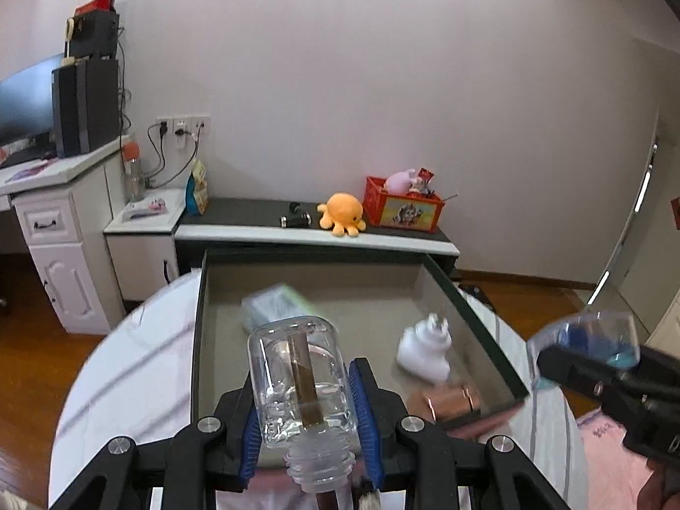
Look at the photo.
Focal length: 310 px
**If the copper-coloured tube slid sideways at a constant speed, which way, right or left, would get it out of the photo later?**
Left

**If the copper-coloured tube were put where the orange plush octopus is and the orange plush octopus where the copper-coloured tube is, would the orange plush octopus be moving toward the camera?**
Yes

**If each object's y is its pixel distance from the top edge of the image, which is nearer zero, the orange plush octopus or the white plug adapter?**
The orange plush octopus

